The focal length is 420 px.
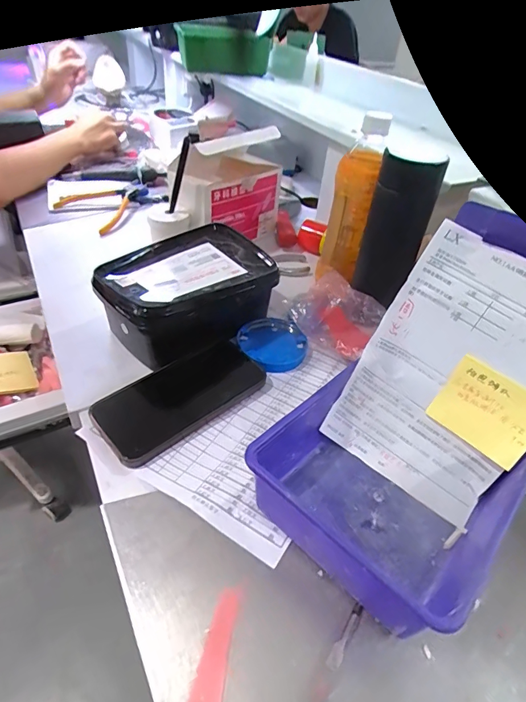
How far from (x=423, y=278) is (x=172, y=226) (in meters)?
0.349

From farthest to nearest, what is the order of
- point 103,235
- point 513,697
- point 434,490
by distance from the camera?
point 103,235 → point 434,490 → point 513,697

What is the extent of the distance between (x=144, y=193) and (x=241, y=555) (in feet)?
2.140

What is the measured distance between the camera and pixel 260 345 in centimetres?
48.1

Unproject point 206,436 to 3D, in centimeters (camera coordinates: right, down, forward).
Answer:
(-5.2, 7.8, 38.1)

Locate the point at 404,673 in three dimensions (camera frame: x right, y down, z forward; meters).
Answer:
(0.086, 0.196, 0.253)

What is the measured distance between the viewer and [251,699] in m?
0.239

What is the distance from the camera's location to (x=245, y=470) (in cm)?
35.1

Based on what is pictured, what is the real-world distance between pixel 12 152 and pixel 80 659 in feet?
3.519

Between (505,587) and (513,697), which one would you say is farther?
(505,587)

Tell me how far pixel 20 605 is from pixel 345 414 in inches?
42.39

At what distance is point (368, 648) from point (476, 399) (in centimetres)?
19.6

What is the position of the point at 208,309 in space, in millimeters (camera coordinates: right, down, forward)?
(-56, -43, 427)

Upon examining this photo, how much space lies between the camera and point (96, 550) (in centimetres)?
110.5

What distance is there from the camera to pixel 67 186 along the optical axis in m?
0.754

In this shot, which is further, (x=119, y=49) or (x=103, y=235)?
(x=119, y=49)

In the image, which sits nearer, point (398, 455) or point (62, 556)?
point (398, 455)

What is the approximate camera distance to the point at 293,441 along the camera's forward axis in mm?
331

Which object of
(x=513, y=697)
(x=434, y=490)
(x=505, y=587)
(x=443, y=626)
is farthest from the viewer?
(x=434, y=490)

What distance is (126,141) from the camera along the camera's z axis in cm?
92.0

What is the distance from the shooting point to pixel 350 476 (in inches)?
13.85

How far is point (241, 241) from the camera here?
494mm

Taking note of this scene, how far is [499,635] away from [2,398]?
2.042 ft
